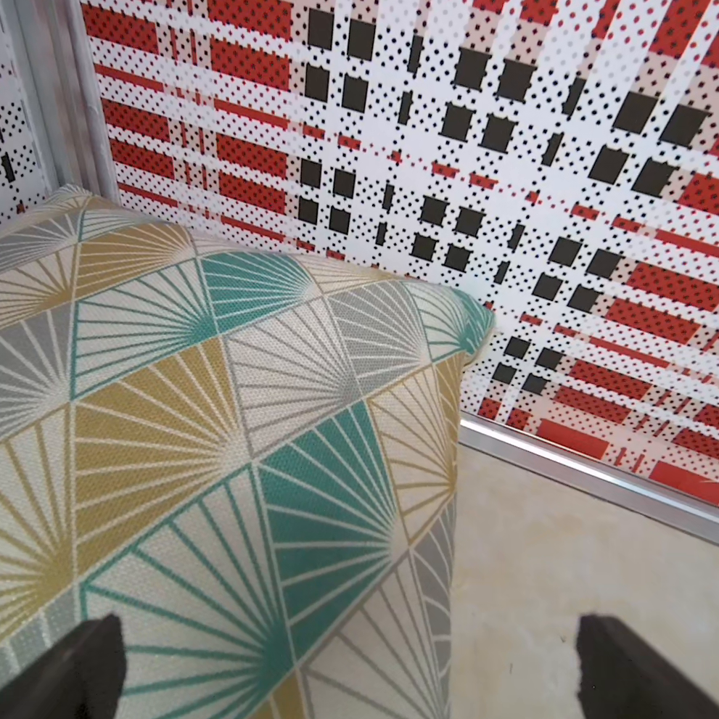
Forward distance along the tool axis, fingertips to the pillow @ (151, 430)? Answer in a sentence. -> The forward distance from the fingertips along the tool axis to the pillow @ (151, 430) is 113 millimetres.
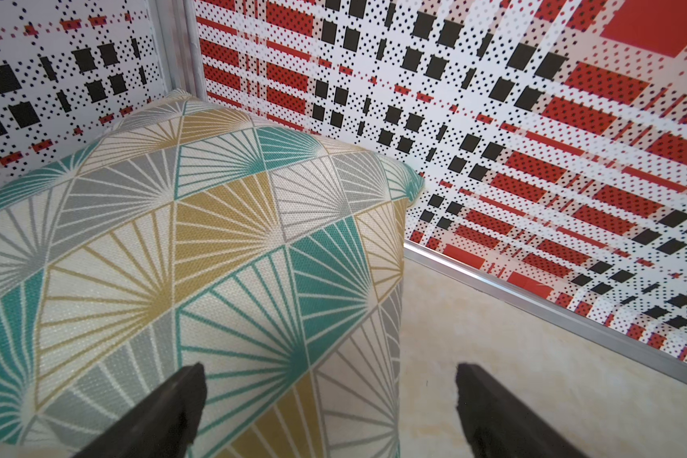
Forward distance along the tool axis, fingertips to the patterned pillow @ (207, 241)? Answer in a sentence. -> The forward distance from the fingertips along the tool axis to the patterned pillow @ (207, 241) is 90 millimetres.
